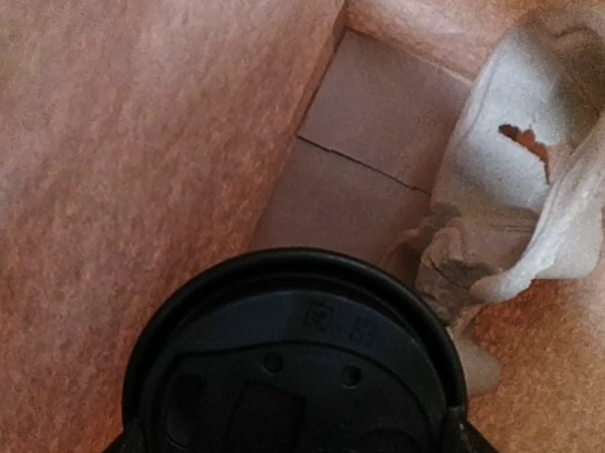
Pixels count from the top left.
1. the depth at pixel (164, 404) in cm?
8.4
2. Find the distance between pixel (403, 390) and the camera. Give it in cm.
8.5
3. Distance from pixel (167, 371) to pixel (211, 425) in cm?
1.5
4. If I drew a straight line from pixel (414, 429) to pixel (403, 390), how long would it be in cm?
0.9
